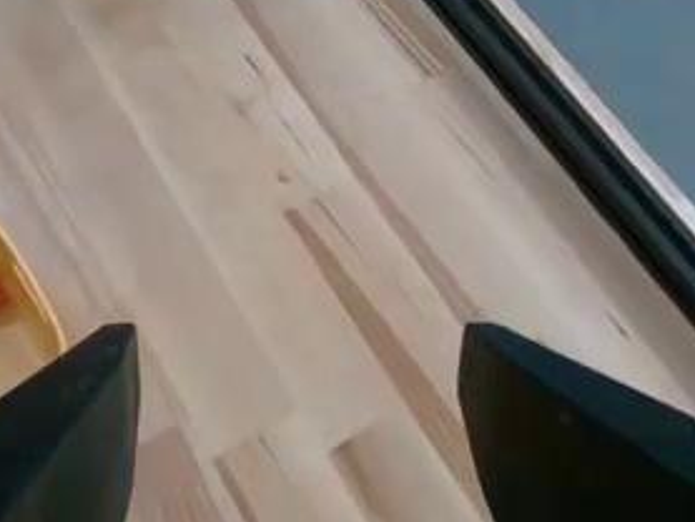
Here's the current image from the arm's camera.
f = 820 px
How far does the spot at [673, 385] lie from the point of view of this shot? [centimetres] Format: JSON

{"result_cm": 41.4}

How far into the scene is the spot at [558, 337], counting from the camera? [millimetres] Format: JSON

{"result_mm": 415}

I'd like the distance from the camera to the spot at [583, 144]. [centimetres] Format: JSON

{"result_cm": 44.0}

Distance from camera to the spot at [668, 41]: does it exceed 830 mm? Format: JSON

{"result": true}

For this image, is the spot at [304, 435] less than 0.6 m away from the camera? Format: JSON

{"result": true}

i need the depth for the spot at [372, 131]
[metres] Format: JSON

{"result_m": 0.444}

